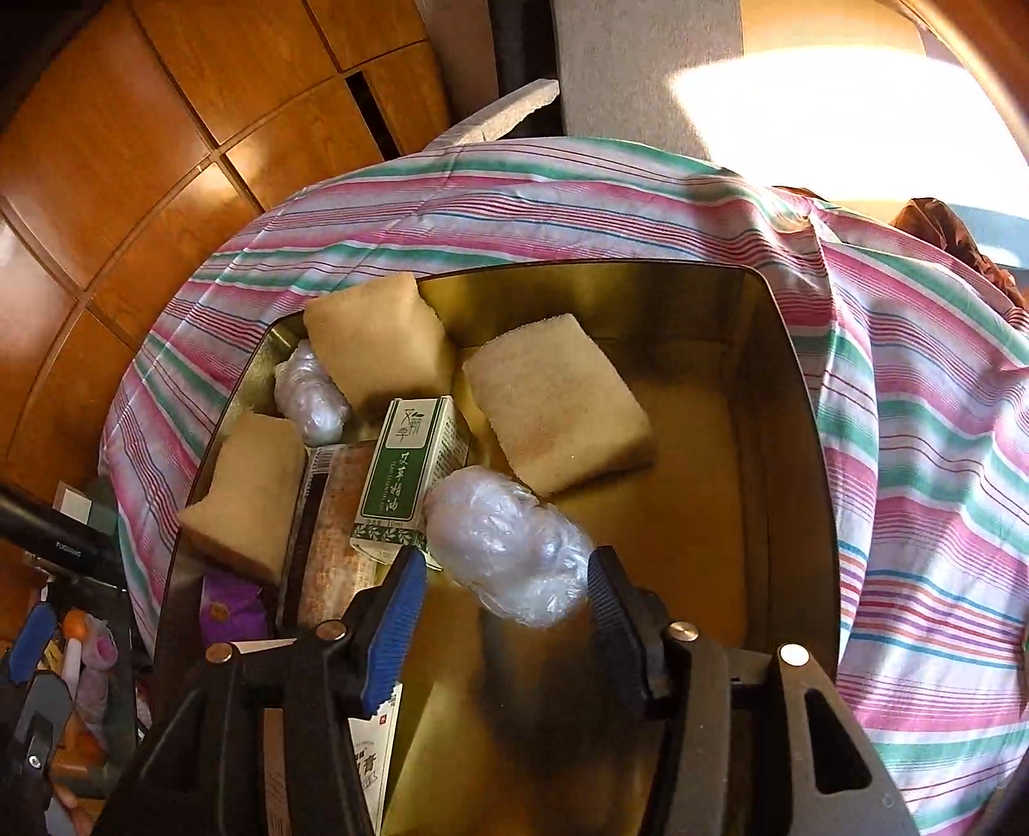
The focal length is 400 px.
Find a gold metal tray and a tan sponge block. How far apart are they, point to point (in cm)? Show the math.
Gold metal tray: pixel (798, 411), depth ~ 10.8 cm
Tan sponge block: pixel (559, 411), depth ~ 14.7 cm
Offset in the image plane ~ 8.0 cm
Depth offset = 14.7 - 10.8 = 3.9 cm
Total distance = sqrt(offset in the image plane**2 + depth offset**2) = sqrt(8.0**2 + 3.9**2) = 8.9 cm
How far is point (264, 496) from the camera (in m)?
0.16
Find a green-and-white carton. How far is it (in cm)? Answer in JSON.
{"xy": [408, 476], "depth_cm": 15.6}
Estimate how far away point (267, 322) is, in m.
0.31
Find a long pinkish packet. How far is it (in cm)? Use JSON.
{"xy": [335, 534], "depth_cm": 16.5}
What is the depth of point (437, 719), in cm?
13.8
